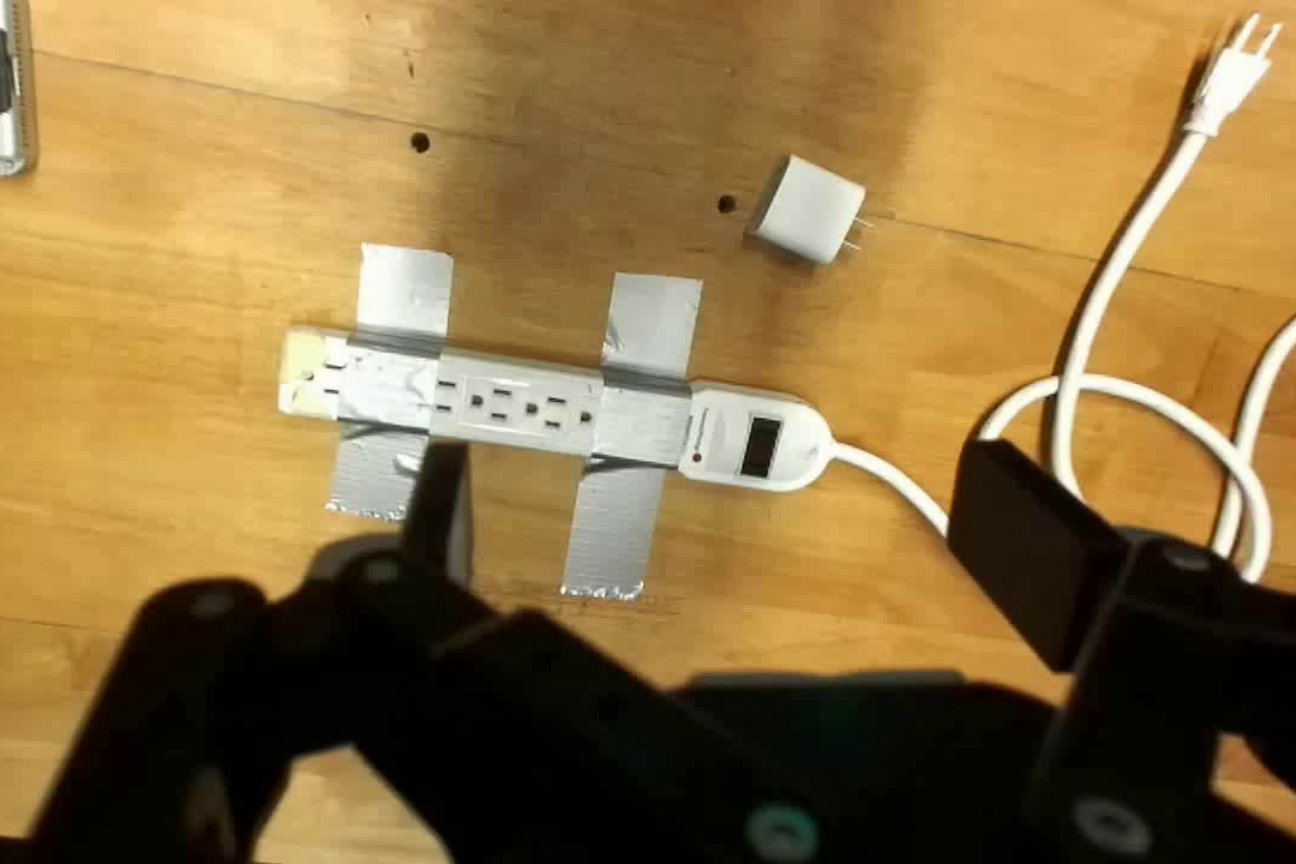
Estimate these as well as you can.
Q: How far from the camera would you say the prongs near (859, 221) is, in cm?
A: 46
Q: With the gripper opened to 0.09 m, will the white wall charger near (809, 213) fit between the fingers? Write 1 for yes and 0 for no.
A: 1
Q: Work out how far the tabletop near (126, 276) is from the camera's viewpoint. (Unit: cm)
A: 46
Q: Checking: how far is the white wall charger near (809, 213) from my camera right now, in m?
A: 0.44
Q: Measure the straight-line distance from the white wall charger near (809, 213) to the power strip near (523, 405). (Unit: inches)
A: 7
